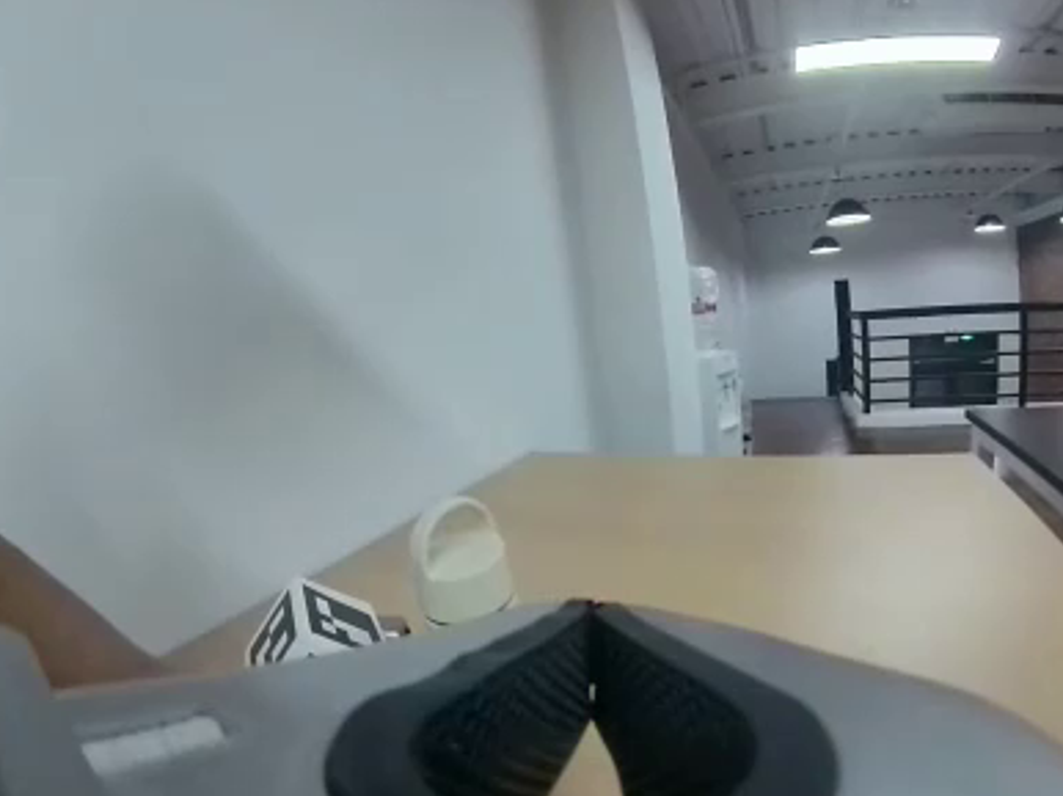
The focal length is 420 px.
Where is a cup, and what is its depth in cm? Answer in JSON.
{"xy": [458, 563], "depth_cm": 23.8}
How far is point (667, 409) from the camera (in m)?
1.426
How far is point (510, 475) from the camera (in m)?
0.947
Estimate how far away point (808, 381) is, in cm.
501.6
